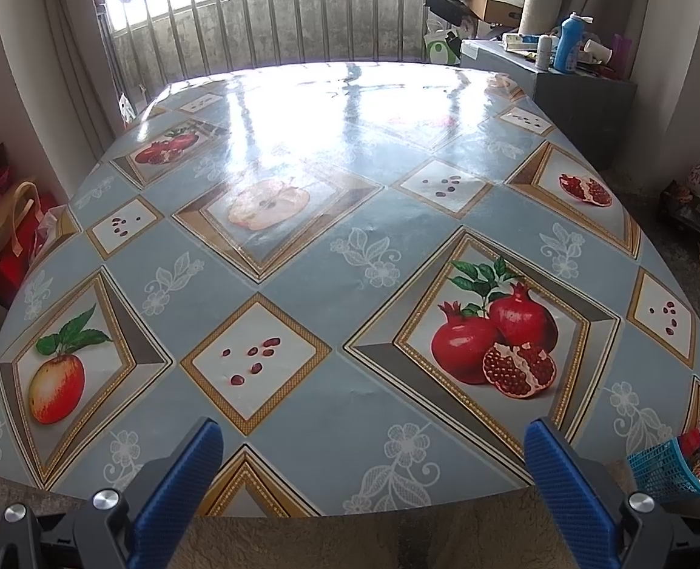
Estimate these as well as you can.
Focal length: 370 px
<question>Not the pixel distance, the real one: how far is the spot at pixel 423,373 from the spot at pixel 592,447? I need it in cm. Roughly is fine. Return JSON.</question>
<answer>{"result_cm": 11}</answer>
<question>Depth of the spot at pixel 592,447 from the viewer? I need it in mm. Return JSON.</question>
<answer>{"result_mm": 154}</answer>
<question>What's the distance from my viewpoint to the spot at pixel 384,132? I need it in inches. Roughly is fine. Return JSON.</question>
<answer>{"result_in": 15}</answer>
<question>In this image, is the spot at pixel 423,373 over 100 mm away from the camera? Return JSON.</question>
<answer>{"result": true}</answer>
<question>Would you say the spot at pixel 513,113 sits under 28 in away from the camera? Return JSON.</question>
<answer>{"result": true}</answer>
